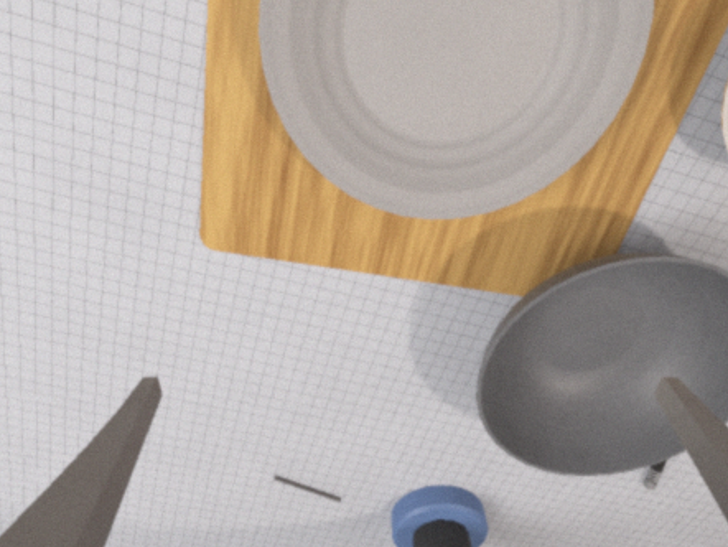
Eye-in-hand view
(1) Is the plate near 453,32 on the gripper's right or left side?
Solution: right
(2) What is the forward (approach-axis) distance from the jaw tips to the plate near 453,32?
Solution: 24.3 cm
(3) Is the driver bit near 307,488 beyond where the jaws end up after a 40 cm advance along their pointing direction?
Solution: nope
